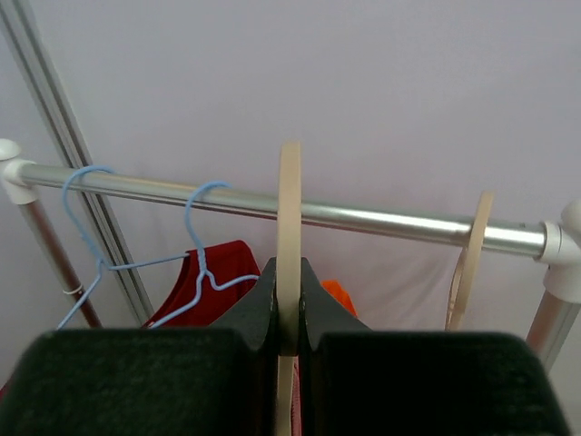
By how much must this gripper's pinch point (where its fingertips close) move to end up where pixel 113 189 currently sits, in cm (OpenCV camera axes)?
(-15.1, -4.4, 14.8)

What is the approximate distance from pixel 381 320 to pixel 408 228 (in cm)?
40.7

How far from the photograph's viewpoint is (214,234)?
0.595 metres

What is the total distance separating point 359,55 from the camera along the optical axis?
392 mm

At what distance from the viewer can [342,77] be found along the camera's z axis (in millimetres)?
409

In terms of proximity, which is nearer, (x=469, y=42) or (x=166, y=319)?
(x=469, y=42)

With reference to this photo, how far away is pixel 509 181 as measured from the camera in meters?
0.418

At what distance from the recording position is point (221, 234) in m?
0.591

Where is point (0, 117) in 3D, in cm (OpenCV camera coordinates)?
(-39.9, -14.0, 47.8)

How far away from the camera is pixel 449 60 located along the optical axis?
371 mm

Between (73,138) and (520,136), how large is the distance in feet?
2.041

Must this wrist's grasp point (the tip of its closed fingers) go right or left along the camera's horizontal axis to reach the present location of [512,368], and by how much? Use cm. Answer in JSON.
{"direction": "right", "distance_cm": 2.2}

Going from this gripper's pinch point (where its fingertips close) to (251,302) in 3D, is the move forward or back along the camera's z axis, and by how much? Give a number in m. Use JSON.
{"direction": "back", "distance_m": 0.055}

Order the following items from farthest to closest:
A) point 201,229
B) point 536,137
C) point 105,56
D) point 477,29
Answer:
point 201,229 → point 105,56 → point 536,137 → point 477,29

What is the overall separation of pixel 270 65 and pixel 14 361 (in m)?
0.556

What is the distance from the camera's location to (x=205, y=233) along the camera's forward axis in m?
0.599

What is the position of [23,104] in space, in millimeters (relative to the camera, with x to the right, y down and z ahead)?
(-386, -165, 501)

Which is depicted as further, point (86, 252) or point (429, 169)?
point (86, 252)

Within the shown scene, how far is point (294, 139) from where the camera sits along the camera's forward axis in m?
0.465

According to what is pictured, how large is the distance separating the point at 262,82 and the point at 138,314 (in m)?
0.569

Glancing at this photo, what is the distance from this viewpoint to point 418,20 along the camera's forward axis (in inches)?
14.15

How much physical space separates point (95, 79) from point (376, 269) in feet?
1.618

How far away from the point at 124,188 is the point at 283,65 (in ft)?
0.785

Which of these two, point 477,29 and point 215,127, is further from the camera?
point 215,127

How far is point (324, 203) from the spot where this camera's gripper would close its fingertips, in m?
0.104

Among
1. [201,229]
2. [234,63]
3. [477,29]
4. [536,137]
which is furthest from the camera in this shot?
[201,229]

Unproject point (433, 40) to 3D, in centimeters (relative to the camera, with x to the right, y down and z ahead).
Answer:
(14.5, -18.7, 36.5)
